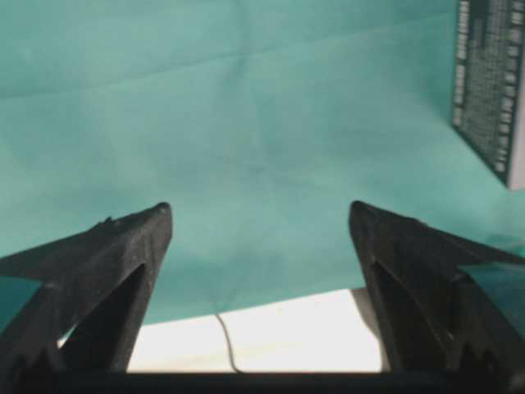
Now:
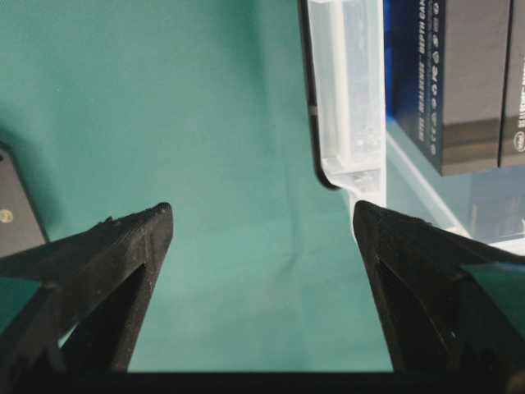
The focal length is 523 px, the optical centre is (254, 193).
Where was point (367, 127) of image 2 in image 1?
out of view
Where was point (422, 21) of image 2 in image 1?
out of view
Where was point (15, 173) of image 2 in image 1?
out of view
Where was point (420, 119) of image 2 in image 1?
out of view
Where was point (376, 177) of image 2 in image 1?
out of view
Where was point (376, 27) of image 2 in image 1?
out of view
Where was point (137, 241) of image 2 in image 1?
on the gripper
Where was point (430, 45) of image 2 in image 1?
out of view
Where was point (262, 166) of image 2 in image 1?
out of view
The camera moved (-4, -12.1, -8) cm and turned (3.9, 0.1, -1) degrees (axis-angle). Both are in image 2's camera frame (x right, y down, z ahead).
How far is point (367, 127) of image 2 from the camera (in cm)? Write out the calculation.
Match in image 1: out of view, so can't triangulate
Depth by eye ≈ 21.3 cm
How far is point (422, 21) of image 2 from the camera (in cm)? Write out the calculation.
Match in image 1: out of view, so can't triangulate
Depth by eye ≈ 27.2 cm
